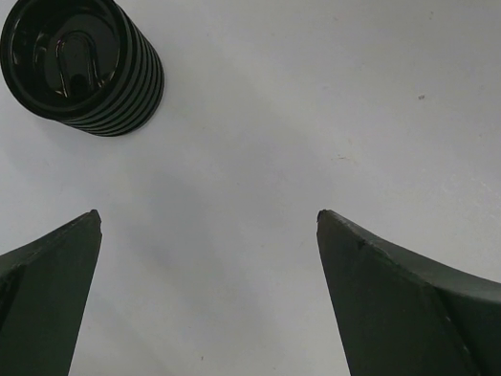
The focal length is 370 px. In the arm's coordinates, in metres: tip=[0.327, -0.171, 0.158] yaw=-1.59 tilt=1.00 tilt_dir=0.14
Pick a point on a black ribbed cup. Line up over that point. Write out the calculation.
Black ribbed cup: at (79, 66)
Where the gripper would land: (255, 217)
Gap right in the picture ~ -0.108 m
Gap up in the picture ~ 0.103 m
Picture right, in the arm's axes = (cos(yaw), sin(yaw)) = (cos(-1.59), sin(-1.59)) = (-0.019, -1.000)
Picture up, in the arm's axes = (-sin(yaw), cos(yaw)) = (1.000, -0.019)
Move = gap right * picture right + gap up * picture up = -0.108 * (-0.019, -1.000) + 0.103 * (1.000, -0.019) = (0.105, 0.106) m
Goal = tip + move = (0.327, -0.171) + (0.105, 0.106) = (0.432, -0.065) m
Distance to move = sqrt(0.105**2 + 0.106**2) = 0.149 m
Already lined up (within 0.02 m)? 0.149 >= 0.02, so no
